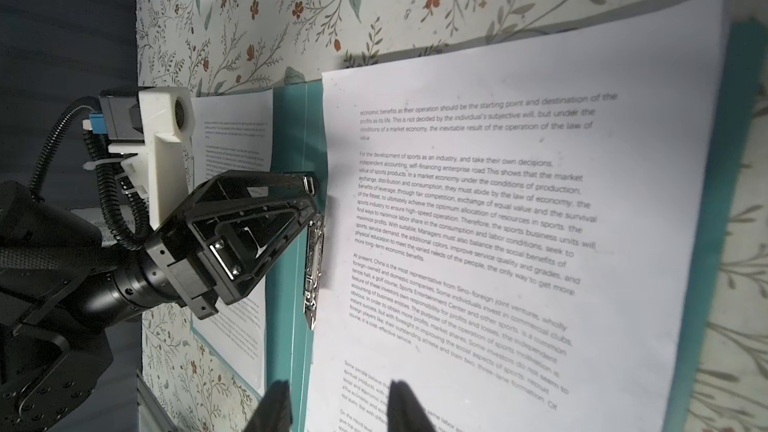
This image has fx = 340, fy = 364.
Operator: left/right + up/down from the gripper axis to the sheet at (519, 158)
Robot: Right 9.6 centimetres; up 2.9 centimetres.
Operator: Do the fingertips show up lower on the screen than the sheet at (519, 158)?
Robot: Yep.
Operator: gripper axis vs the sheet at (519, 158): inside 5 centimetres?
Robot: Nope.
